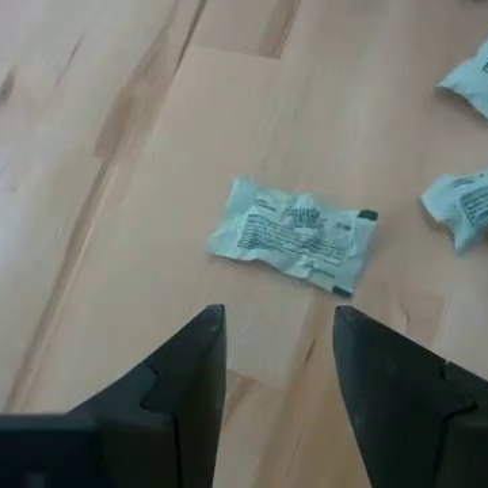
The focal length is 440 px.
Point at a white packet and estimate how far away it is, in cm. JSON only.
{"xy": [468, 202], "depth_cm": 14.6}
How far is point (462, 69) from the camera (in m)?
0.165
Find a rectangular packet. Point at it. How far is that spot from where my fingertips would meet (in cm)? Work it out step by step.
Where the fingertips would meet: pixel (281, 324), depth ≈ 11.0 cm
Rectangular packet: pixel (281, 229), depth ≈ 16.5 cm
Forward = object depth - fingertip depth = 16.5 - 11.0 = 5.5 cm
Right of the fingertips ≈ 0.5 cm
Down from the fingertips ≈ -2.6 cm
Distance = √(forward² + right² + down²) = √(5.5² + 0.5² + (-2.6)²) = 6.1 cm
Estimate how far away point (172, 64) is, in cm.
19.7
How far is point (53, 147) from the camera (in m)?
0.198
